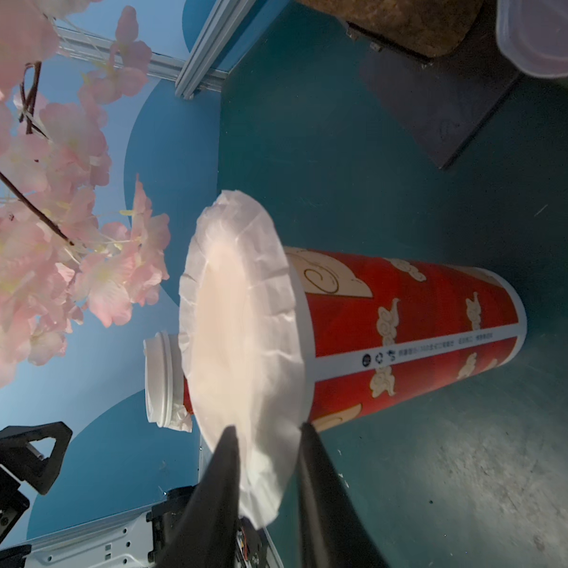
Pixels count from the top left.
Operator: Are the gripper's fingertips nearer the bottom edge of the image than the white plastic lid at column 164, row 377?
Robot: Yes.
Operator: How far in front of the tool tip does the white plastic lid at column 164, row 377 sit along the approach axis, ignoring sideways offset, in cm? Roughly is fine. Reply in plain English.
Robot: The approach-axis offset between the TCP and the white plastic lid at column 164, row 377 is 17 centimetres.
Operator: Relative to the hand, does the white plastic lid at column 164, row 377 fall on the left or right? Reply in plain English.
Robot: Horizontally, the white plastic lid at column 164, row 377 is offset from the gripper to the left.
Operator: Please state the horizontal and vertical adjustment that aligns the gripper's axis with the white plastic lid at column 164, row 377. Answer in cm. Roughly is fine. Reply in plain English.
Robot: The sideways and vertical offset from the gripper's axis to the white plastic lid at column 164, row 377 is 9 centimetres to the left and 13 centimetres down.
